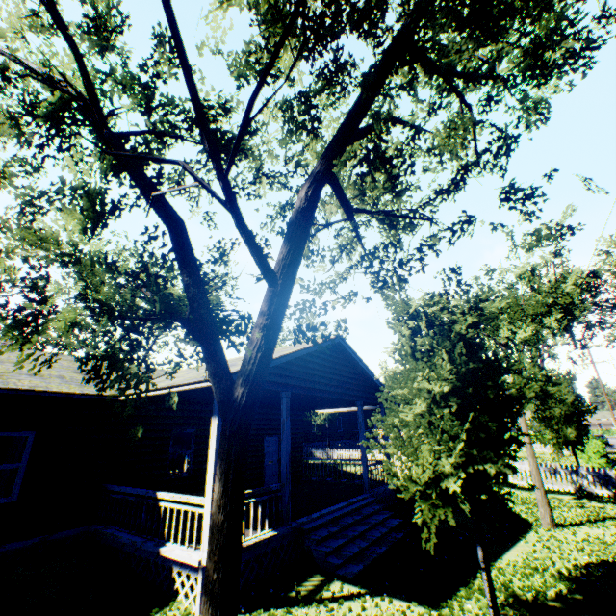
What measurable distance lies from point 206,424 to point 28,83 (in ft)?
38.3

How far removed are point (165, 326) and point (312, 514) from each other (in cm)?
873

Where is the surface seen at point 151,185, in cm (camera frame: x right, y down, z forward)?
(-127, -100, 251)

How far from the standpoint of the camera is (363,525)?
31.8 ft

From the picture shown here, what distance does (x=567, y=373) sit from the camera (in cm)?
1781

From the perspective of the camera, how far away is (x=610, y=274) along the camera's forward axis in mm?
11164

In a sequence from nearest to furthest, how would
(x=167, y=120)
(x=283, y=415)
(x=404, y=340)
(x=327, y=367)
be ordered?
(x=167, y=120), (x=404, y=340), (x=283, y=415), (x=327, y=367)

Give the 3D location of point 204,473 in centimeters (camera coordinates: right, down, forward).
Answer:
(-399, 636, 1188)

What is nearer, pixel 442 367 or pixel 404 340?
pixel 442 367

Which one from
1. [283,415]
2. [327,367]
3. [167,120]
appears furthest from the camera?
[327,367]

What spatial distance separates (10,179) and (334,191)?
2467mm

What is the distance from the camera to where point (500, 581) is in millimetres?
7031

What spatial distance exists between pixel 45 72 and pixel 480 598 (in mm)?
10638

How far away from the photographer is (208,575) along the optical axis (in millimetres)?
1779

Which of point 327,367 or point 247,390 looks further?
point 327,367

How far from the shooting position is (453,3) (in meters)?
2.17

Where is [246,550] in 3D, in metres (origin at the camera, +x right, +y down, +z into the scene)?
(-1.34, 5.30, 6.75)

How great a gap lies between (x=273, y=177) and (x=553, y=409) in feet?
69.4

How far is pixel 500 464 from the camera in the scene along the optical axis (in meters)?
5.49

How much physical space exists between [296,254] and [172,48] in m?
2.09

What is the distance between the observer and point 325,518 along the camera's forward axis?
9.02 metres

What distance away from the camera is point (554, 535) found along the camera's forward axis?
962cm

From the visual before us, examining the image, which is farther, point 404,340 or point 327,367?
point 327,367
